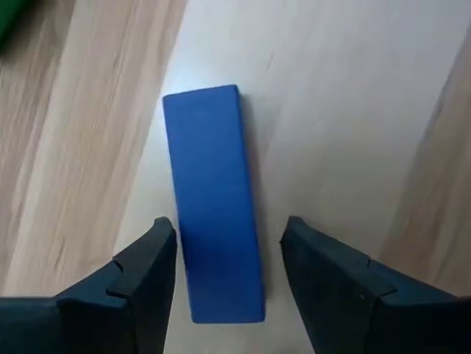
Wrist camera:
Along its longest axis, the dark blue block measures 8 cm.
